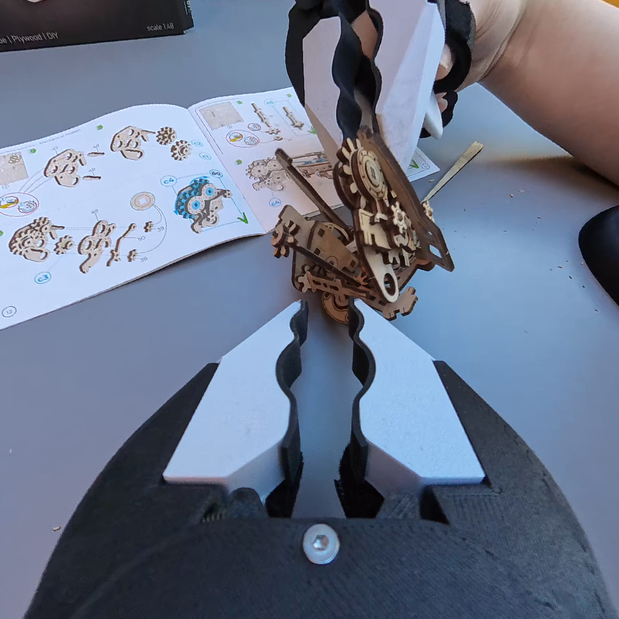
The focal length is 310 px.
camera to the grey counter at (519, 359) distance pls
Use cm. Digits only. 17.4
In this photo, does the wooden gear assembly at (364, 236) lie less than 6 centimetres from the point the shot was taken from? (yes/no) no
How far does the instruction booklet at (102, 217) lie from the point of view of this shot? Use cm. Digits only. 20.6
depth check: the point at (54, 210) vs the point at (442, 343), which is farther point at (54, 210)
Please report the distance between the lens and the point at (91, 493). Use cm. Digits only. 6.3
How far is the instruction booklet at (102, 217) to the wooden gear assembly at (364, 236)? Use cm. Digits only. 17.9
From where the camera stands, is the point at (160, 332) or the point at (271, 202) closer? point at (160, 332)
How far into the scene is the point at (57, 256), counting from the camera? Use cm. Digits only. 19.2
